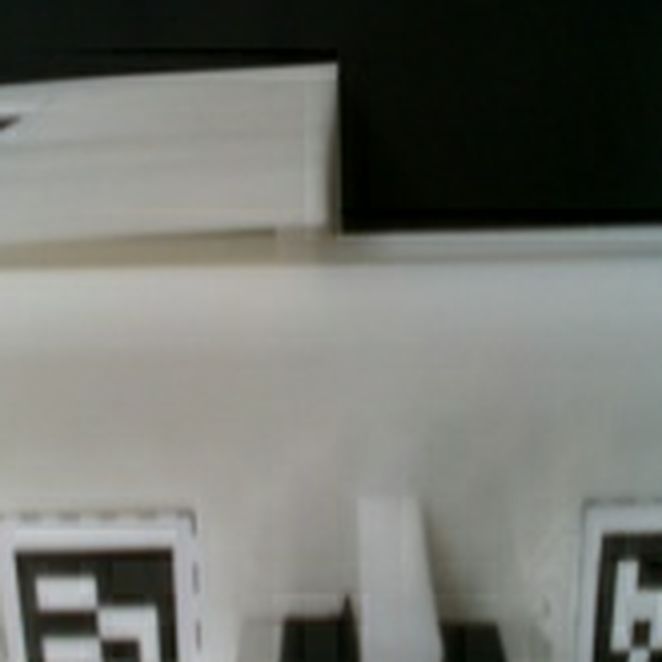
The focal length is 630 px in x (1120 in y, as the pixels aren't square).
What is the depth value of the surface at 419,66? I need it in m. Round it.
Maybe 0.12 meters.
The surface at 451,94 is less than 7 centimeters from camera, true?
no
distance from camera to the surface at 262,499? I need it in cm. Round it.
The surface at 262,499 sits about 7 centimeters away.
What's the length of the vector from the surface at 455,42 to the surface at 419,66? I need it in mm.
About 7 millimeters apart.
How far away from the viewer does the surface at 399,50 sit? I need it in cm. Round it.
It's about 12 centimeters away.
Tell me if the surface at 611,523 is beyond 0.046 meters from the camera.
yes
